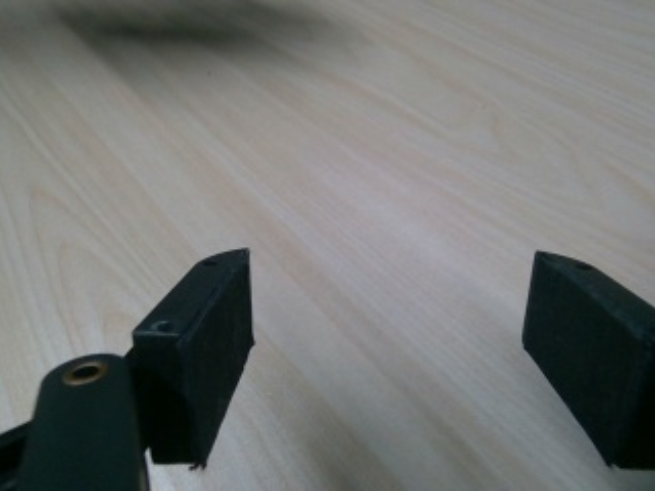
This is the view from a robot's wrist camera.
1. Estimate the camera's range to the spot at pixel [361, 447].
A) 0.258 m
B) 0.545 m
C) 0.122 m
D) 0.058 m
C) 0.122 m
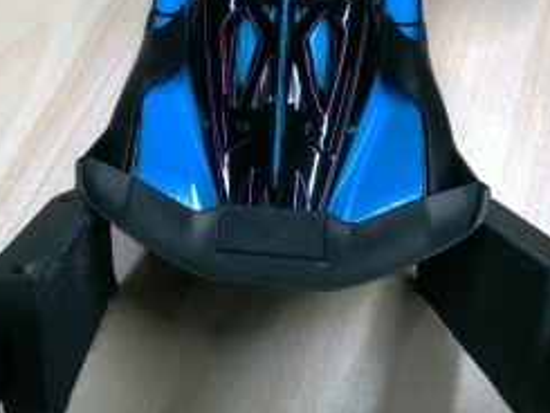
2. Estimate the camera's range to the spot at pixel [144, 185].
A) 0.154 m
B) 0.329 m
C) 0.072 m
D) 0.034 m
C) 0.072 m
